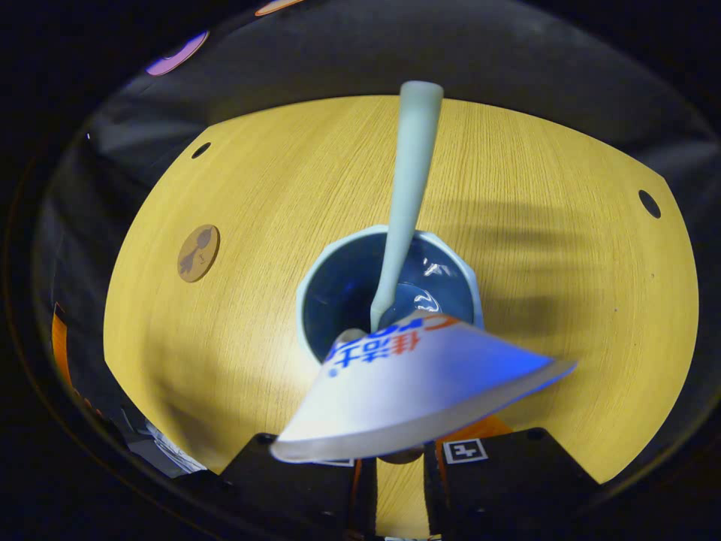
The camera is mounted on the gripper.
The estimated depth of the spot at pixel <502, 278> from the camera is 17.5 centimetres.
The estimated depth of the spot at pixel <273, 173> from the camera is 28.5 centimetres.
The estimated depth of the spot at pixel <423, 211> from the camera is 21.4 centimetres.
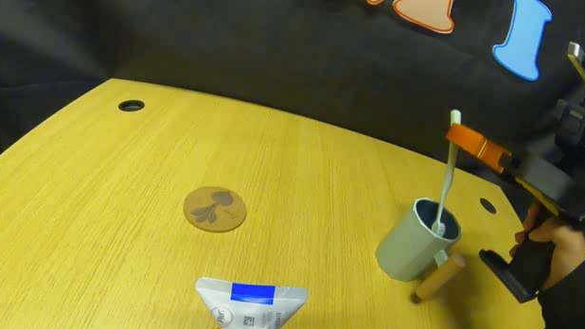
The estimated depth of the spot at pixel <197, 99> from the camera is 61.6 centimetres.
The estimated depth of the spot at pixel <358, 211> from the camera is 43.3 centimetres.
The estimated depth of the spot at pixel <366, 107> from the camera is 67.9 centimetres.
